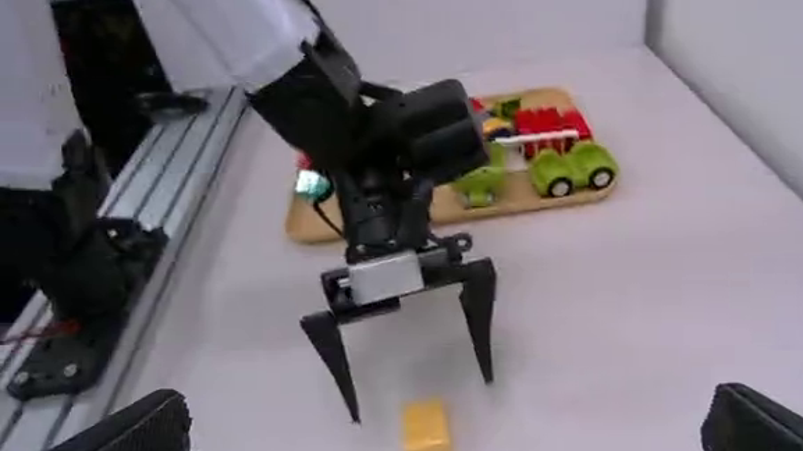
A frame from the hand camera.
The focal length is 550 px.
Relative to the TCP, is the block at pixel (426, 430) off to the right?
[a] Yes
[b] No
b

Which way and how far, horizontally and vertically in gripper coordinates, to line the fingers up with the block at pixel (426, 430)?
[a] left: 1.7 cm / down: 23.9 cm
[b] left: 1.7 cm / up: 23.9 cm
a

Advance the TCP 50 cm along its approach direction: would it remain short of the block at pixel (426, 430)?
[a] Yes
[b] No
b

